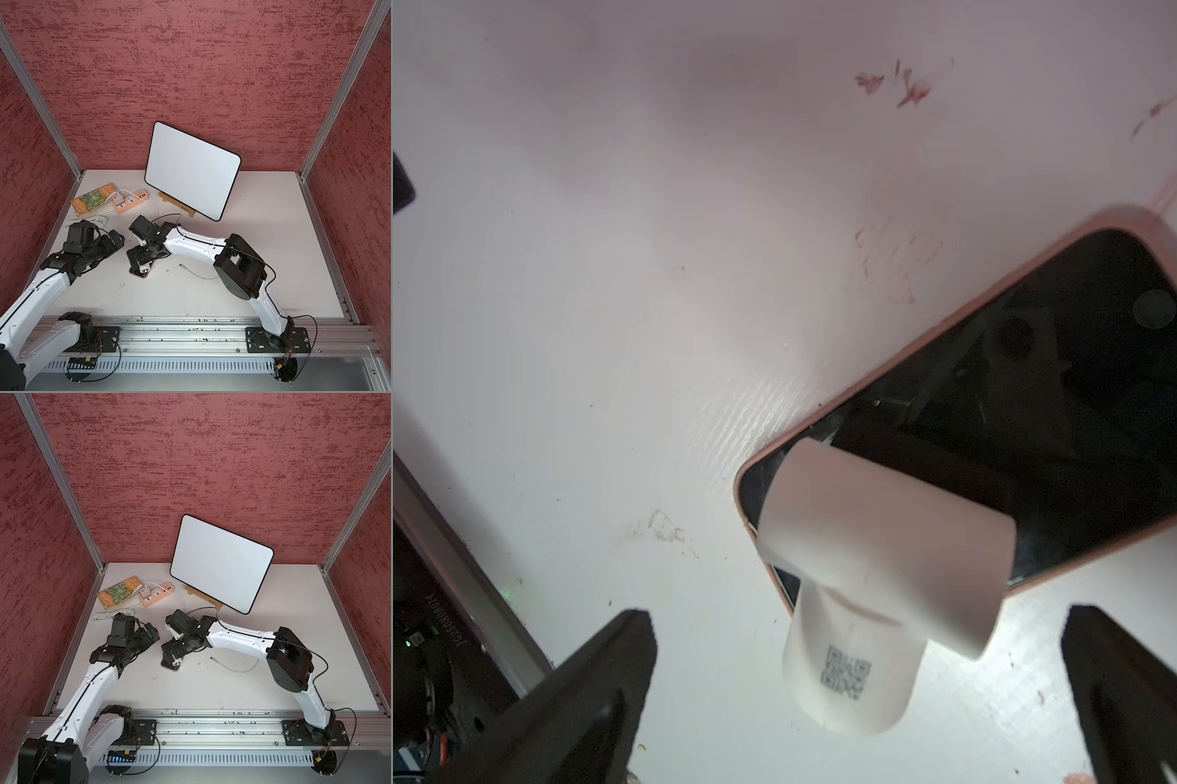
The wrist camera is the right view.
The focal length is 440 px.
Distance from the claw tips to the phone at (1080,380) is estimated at 8.5 cm.
